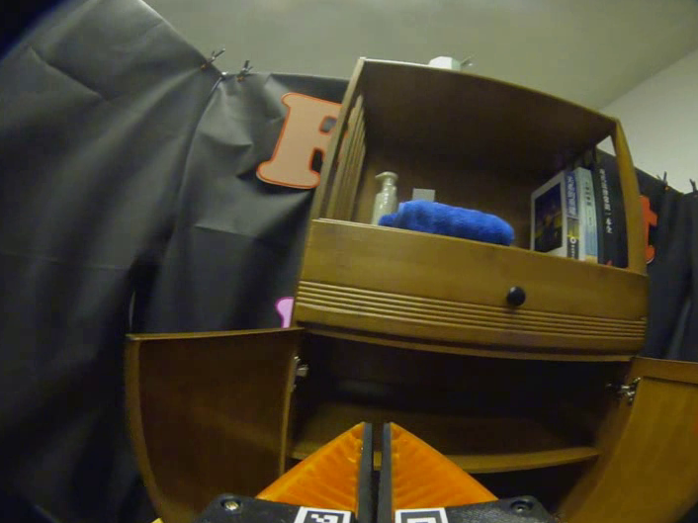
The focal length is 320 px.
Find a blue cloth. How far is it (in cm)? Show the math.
Position in the image: (429, 217)
Opposite edges: (396, 211), (512, 230)
Apparent span = √((512 - 396)² + (230 - 211)²) = 118 px
True span ≈ 16.7 cm
Distance from the camera = focal length × true span / apparent span = 320 × 16.7 / 118 = 45.3 cm
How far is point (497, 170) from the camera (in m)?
0.77
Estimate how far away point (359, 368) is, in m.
0.69
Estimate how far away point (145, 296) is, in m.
0.53
